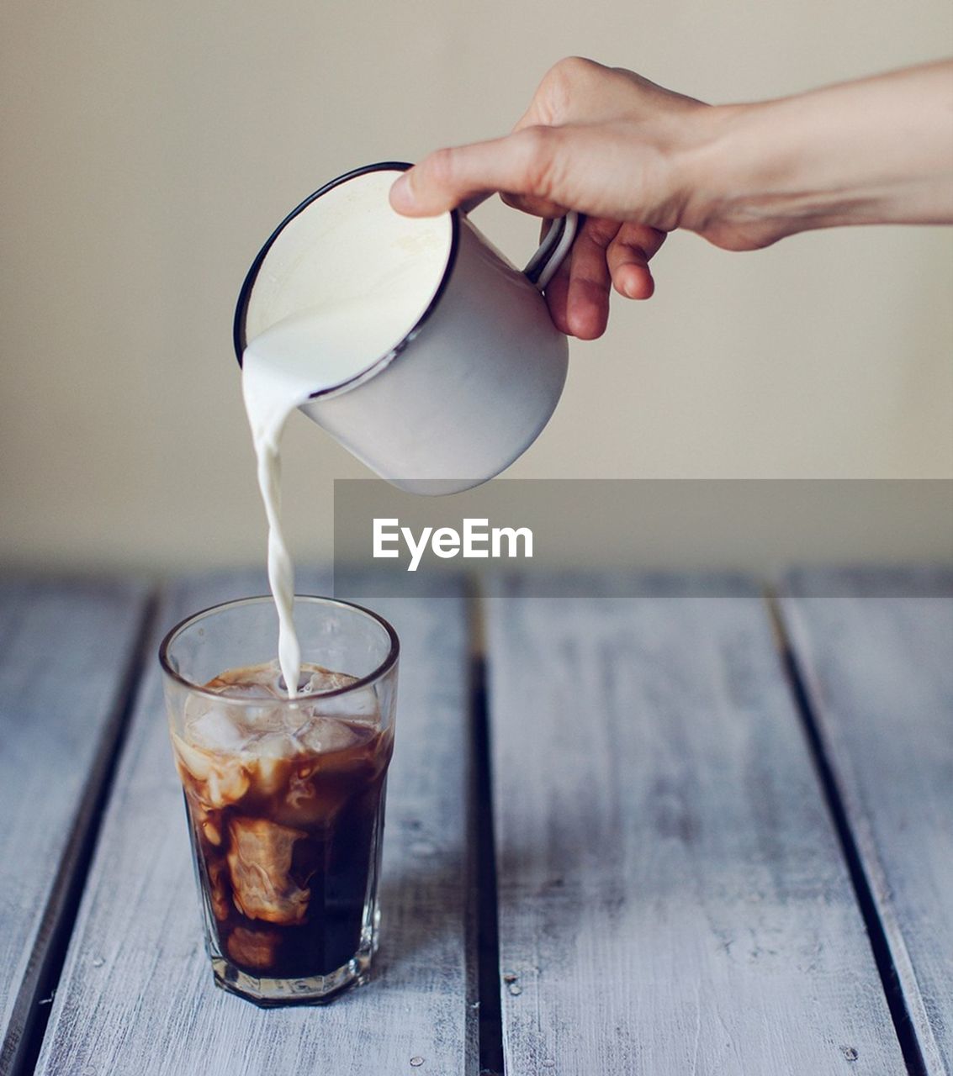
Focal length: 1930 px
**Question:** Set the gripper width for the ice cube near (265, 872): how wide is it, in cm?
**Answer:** 2.9 cm

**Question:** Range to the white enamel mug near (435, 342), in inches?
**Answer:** 24.3 in

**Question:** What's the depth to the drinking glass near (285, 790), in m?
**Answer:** 0.626 m

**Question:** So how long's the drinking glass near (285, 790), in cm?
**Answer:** 13.3 cm

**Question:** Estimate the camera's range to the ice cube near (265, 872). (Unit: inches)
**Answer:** 25.1 in

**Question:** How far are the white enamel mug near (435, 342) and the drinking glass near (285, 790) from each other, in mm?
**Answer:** 152 mm

